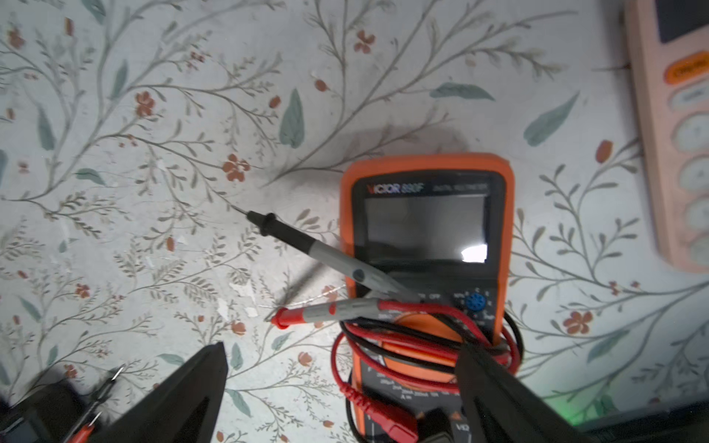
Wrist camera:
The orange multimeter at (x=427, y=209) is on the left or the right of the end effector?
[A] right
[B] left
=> [A] right
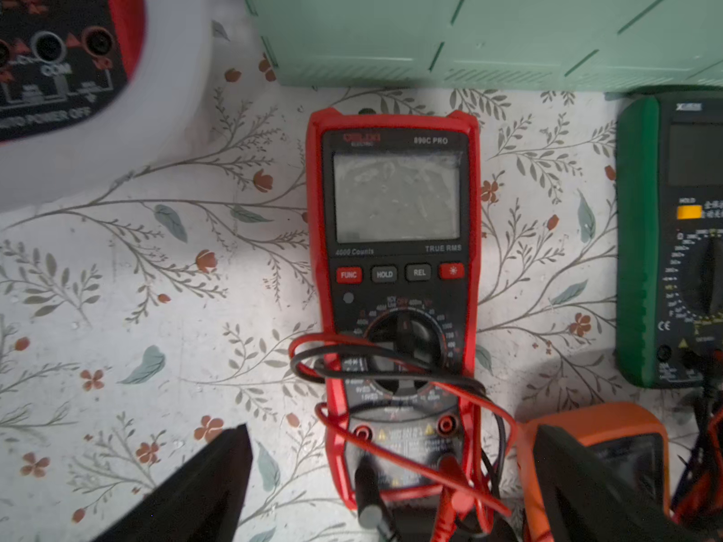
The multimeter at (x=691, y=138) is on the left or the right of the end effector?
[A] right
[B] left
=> [A] right
